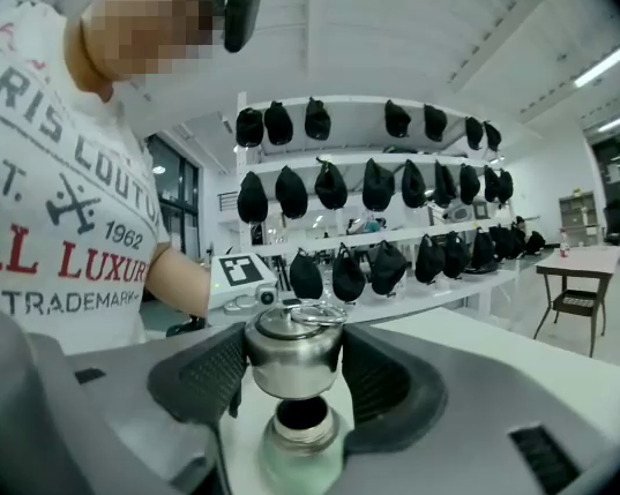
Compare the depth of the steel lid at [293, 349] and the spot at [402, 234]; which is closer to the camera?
the steel lid at [293, 349]

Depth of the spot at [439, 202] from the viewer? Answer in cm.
84.6 cm

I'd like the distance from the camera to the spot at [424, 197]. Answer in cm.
80.8 cm

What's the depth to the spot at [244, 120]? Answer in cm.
72.1 cm

